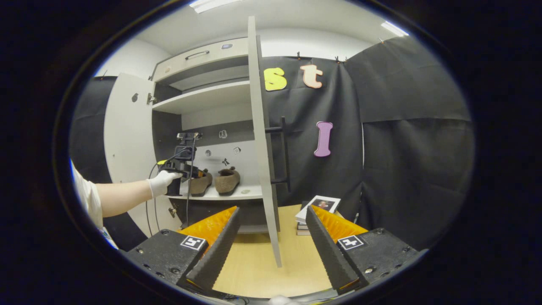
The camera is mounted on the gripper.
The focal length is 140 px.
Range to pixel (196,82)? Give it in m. 0.560
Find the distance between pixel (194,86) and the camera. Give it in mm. 609
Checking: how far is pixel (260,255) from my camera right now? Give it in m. 0.435
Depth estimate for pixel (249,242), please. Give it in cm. 53.5
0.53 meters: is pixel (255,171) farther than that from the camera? Yes.
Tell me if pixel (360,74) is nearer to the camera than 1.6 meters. Yes.
